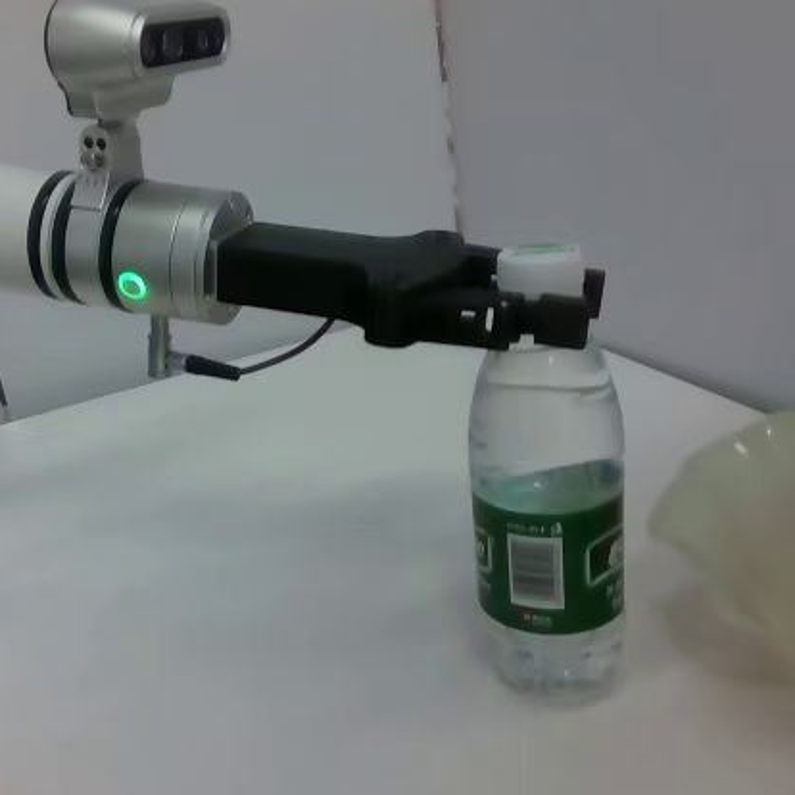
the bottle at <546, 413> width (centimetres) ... 6
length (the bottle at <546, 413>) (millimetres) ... 143
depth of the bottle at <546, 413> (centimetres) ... 44
